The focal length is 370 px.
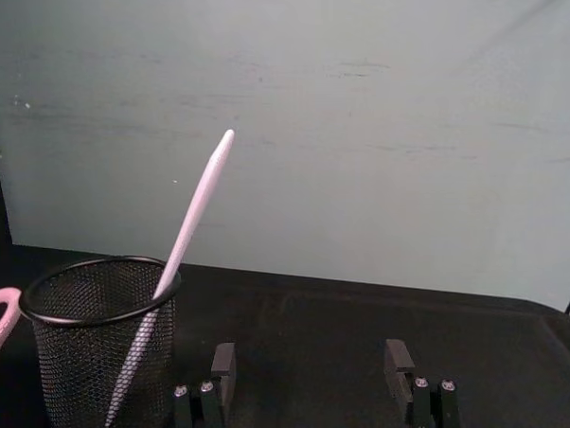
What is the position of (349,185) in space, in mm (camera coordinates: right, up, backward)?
(130, 58, -748)

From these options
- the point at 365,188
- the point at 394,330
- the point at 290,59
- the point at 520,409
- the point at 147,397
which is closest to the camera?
the point at 147,397

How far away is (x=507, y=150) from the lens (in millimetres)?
693

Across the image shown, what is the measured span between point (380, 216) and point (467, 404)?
483 mm

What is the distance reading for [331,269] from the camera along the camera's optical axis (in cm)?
80.8

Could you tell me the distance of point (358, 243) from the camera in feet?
2.566

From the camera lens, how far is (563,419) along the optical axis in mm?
300

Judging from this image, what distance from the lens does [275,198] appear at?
0.776 meters

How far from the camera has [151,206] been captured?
0.818 m

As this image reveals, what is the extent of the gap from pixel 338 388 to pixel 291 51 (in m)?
0.589

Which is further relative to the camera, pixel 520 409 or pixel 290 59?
pixel 290 59

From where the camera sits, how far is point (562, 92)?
2.148ft

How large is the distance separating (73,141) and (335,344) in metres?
0.726

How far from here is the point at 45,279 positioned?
238 mm

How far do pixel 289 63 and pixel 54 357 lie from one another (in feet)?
2.048

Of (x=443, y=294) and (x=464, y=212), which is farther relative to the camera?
(x=464, y=212)

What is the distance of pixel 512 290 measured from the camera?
769mm

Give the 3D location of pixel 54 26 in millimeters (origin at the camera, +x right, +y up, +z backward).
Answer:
(-456, 370, -733)

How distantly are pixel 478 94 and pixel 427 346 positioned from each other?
1.670 feet

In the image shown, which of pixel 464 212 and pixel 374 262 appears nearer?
pixel 464 212

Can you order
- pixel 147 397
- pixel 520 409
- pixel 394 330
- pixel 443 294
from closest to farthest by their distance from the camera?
pixel 147 397
pixel 520 409
pixel 394 330
pixel 443 294

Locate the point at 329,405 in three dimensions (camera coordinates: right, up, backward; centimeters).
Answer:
(3.5, -15.1, -29.0)

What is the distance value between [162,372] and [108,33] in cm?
71.4
